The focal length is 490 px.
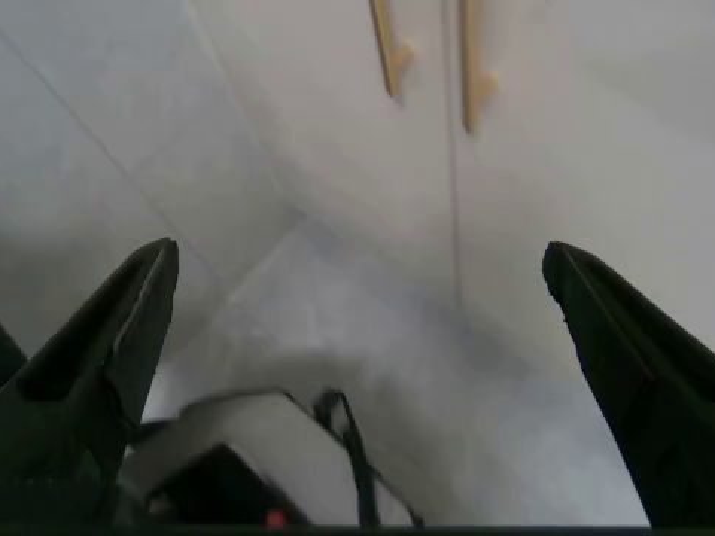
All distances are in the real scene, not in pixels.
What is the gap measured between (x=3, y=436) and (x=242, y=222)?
35.80 inches

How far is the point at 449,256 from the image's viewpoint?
696 mm

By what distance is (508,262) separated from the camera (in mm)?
602

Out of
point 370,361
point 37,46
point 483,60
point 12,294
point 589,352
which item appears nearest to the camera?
point 589,352

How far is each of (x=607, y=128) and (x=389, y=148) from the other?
0.260 m

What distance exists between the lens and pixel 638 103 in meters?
0.329

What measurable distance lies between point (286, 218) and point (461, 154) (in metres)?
0.603

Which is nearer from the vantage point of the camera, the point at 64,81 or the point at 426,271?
the point at 64,81

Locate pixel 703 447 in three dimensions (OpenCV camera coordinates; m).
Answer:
(0.052, 0.027, 0.075)

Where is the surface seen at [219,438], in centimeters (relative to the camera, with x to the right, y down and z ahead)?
(-20.5, 25.4, 71.3)

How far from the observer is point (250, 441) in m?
0.716

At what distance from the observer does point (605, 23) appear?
0.982ft

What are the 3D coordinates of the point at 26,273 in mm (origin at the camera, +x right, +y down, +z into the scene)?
(-483, 7, 677)

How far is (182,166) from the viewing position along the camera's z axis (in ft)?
2.547

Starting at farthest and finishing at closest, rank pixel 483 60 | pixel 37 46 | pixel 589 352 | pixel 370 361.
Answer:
pixel 370 361 > pixel 37 46 > pixel 483 60 > pixel 589 352

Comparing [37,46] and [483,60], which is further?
[37,46]

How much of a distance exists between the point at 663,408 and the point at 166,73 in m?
0.736

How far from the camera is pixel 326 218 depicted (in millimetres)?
932

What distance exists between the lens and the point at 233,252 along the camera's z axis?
38.27 inches

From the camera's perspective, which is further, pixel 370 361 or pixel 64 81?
pixel 370 361

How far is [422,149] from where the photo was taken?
532 mm

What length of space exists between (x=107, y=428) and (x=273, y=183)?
903mm

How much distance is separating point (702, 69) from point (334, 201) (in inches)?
23.71
